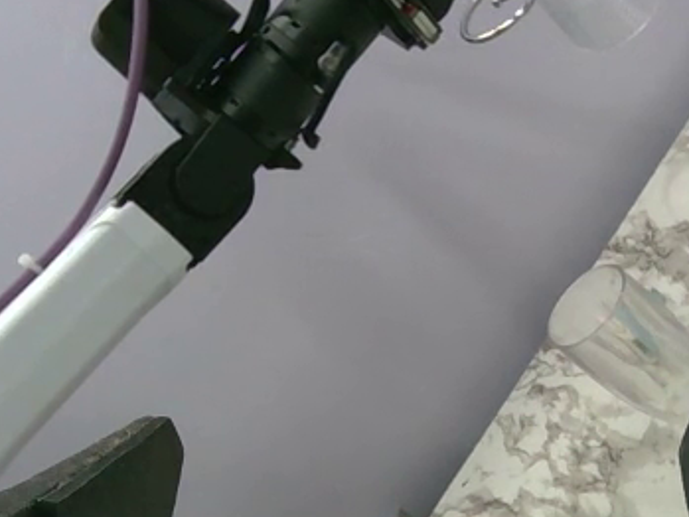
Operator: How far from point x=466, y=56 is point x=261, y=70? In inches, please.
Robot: roughly 16 in
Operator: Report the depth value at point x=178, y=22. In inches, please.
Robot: 20 in from the camera.
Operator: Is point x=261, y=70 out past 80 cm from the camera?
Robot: no
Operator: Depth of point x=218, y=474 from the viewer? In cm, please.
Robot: Maybe 82 cm.
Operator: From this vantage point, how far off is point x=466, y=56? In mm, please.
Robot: Its depth is about 861 mm.
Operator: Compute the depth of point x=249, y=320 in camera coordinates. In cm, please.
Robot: Point x=249, y=320 sits about 82 cm away.
